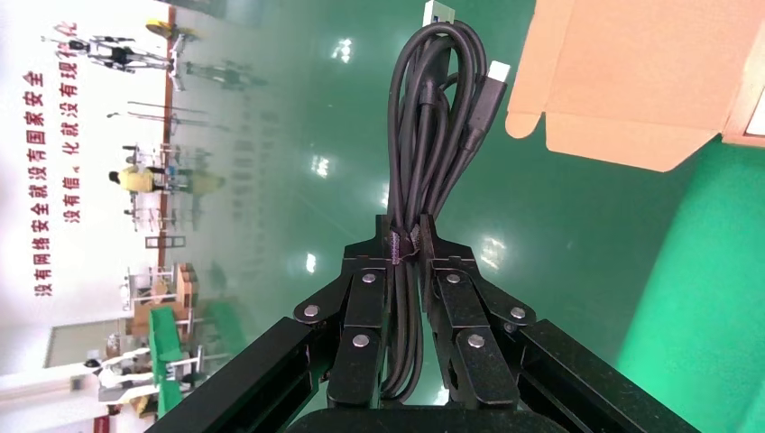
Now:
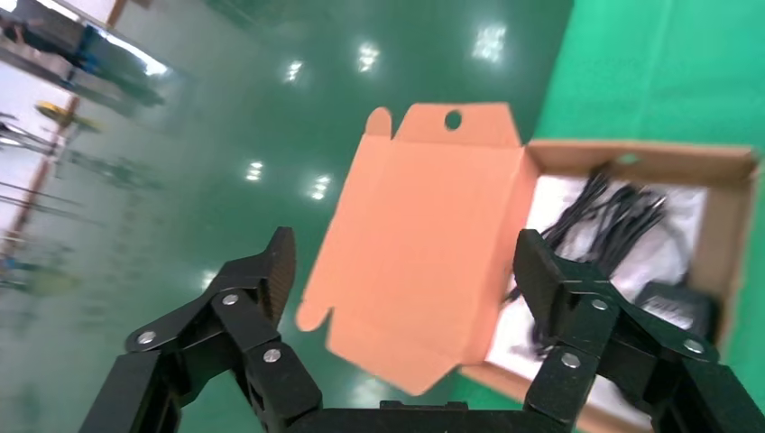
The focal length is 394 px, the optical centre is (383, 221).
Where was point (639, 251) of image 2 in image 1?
out of view
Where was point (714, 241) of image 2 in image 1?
out of view
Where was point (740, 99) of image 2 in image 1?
out of view
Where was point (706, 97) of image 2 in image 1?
out of view
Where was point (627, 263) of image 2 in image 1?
out of view
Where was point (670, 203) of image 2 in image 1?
out of view
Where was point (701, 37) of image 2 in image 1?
out of view
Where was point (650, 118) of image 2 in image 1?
out of view
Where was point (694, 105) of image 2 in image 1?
out of view
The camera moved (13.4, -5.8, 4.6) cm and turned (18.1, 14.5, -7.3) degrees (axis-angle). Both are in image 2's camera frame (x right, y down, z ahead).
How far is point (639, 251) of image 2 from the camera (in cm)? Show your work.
Match in image 1: out of view, so can't triangulate
Estimated depth ≈ 33.6 cm
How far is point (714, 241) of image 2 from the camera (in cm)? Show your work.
Match in image 1: out of view, so can't triangulate
Estimated depth ≈ 30.7 cm
